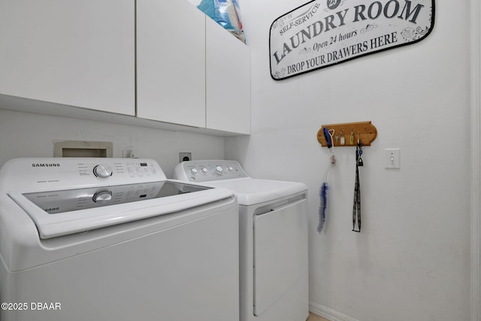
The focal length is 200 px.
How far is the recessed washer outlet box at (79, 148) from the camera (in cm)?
115.9
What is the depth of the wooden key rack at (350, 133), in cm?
131.9
